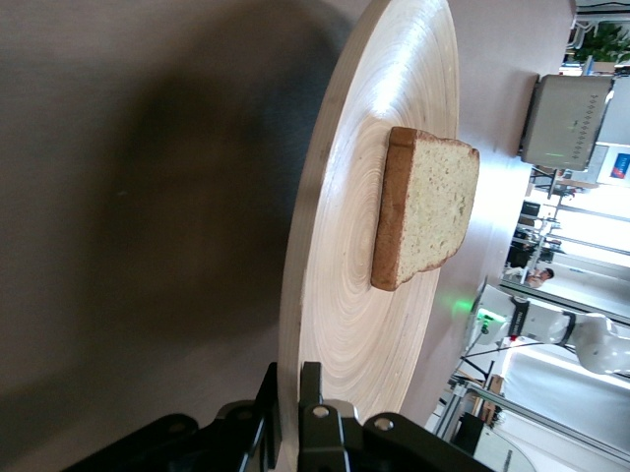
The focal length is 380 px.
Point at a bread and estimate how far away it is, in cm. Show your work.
Pixel: (431, 172)
Edges: (415, 272), (436, 136)
Span in the image = √((436 - 415)² + (272 - 136)²) = 138 px
Actual span ≈ 10.0 cm
Distance = focal length × actual span / span in the image = 380 × 10.0 / 138 = 27.5 cm
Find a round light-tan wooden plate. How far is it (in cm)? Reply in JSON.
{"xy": [395, 78], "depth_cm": 22.3}
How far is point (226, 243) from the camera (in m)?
0.198
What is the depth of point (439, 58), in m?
0.254
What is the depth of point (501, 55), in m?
0.623
